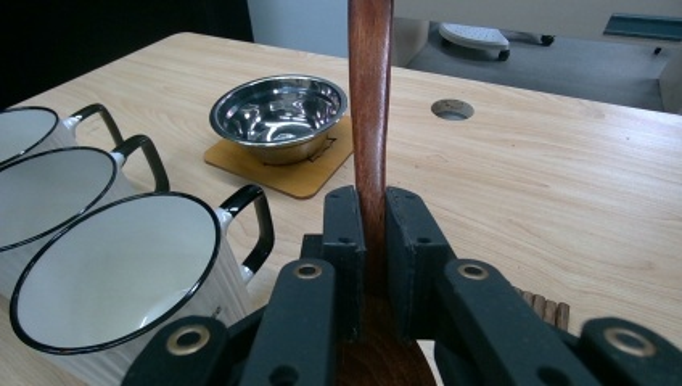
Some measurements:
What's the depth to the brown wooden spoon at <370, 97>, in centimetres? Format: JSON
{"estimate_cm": 9.3}
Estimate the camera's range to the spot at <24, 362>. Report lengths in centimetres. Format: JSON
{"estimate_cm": 22.6}
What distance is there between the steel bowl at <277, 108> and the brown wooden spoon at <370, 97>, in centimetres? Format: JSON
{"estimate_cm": 31.2}
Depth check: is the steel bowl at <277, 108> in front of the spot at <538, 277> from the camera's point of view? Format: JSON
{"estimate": false}
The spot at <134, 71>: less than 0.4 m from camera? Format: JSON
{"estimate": false}
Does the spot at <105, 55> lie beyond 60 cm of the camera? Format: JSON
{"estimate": true}
